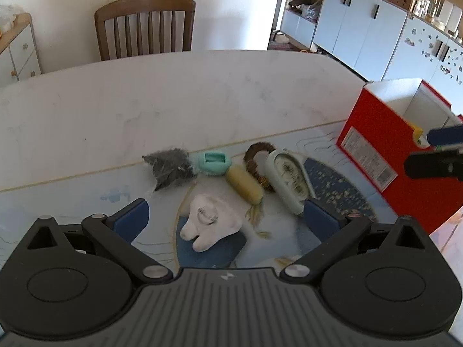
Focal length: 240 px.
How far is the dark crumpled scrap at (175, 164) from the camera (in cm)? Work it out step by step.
Actual size ≈ 4.2 cm
Endpoints: (152, 172), (189, 160)
Size in pixels = √((189 - 152)² + (172 - 160)²) = 39 px
Distance from the camera = focal length × actual size / size in pixels = 240 × 4.2 / 39 = 25.8 cm
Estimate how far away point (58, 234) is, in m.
0.070
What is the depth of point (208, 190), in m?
0.262
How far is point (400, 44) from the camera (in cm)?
147.2
